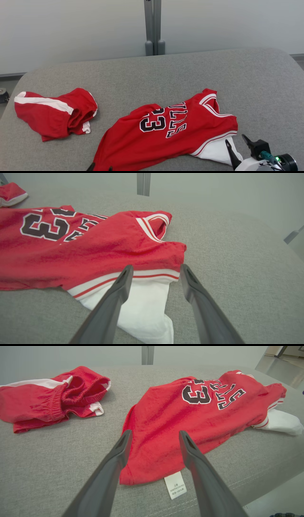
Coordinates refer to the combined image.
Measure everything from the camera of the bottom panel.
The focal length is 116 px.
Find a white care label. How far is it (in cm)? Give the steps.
Location: (175, 484)
Endpoints: (172, 474), (179, 495)
Size in pixels = √((179 - 172)² + (495 - 474)²) = 22 px
Real size ≈ 3.0 cm
Distance = focal length · real size / size in pixels = 116 · 3.0 / 22 = 15.8 cm
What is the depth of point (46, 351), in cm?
56.0
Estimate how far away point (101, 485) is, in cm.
6.3
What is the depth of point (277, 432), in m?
0.252
